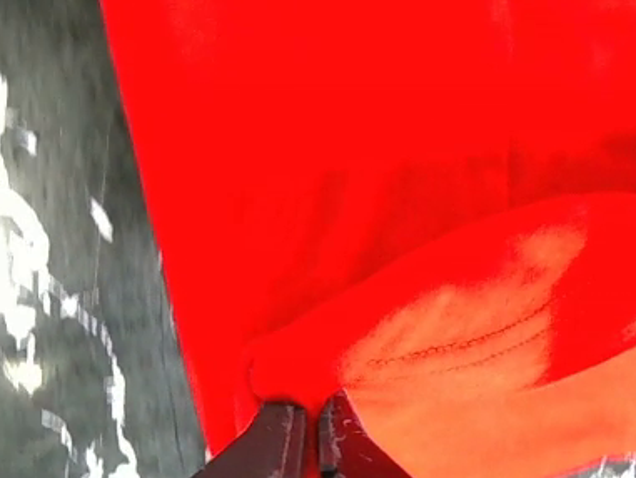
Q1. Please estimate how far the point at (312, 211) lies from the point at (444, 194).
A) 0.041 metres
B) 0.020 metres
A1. A)

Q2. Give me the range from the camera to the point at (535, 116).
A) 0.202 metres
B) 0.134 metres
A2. A)

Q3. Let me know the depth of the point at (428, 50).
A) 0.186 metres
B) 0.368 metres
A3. A)

